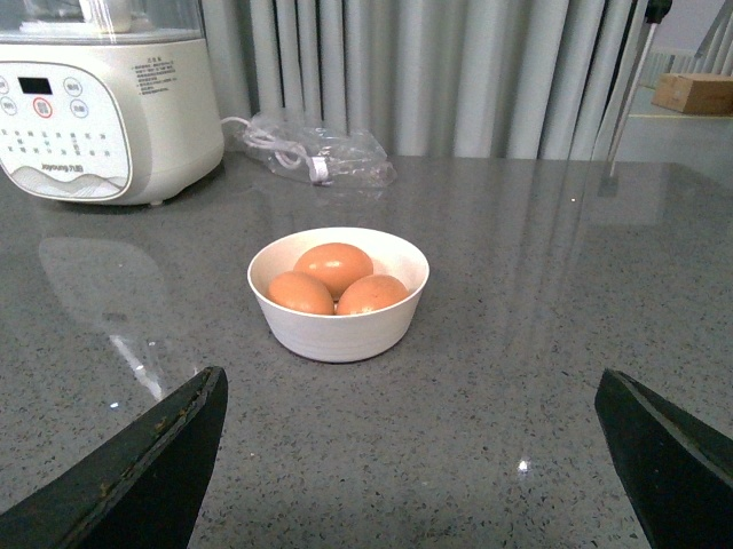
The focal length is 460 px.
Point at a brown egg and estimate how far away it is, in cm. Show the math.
Location: (372, 292)
Endpoints: (339, 301), (403, 285)
Size in pixels = sqrt((403 - 339)**2 + (301 - 285)**2) = 66 px
Real size ~ 4.3 cm
Distance = focal length * real size / size in pixels = 460 * 4.3 / 66 = 30.0 cm
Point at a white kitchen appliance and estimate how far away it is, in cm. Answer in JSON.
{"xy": [110, 113], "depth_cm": 43.1}
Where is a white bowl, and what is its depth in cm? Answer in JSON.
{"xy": [322, 337], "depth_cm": 27.2}
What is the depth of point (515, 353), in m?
0.30
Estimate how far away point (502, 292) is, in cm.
36.9
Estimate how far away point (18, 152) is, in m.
0.46
